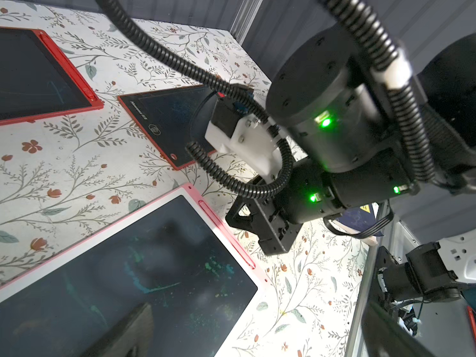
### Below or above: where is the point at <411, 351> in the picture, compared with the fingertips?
Below

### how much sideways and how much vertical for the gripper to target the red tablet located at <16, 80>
Left: 29.3 cm and up: 8.2 cm

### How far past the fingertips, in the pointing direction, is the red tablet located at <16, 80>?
23.0 cm

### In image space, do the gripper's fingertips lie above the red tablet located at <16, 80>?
No

